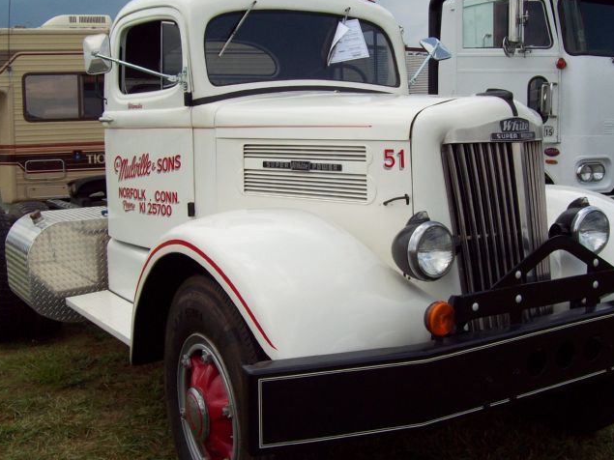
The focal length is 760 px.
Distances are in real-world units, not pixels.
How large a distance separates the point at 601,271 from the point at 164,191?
2.16 meters

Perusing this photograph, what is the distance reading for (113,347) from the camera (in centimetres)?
516

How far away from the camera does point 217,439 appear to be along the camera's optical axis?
2.90m

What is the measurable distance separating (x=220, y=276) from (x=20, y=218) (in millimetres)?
2786

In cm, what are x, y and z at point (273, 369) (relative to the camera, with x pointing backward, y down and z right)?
(-234, 43, -10)

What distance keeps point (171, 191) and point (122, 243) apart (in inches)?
28.7

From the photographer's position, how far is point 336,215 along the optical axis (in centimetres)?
305

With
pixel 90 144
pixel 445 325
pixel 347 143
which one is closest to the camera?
pixel 445 325

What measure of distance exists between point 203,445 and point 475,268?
124cm

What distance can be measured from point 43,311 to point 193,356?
182 centimetres

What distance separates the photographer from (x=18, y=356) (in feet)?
16.4

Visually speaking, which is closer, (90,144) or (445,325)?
(445,325)

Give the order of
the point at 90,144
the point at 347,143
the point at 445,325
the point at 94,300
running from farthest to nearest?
the point at 90,144 → the point at 94,300 → the point at 347,143 → the point at 445,325

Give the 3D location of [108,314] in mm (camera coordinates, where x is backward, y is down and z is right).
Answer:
(-4016, 444, -1040)

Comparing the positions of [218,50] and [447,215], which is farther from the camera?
[218,50]

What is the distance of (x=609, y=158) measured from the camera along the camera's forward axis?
23.9ft

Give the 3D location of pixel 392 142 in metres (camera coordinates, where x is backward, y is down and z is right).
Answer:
(-2.83, -0.33, 0.32)

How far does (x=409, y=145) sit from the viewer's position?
2.77 metres

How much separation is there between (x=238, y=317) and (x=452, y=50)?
530 cm

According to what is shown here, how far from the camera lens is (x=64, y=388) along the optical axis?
4425 mm

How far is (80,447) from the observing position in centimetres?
362

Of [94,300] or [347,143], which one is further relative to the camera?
[94,300]

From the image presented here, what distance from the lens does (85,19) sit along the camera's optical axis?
11.3 meters
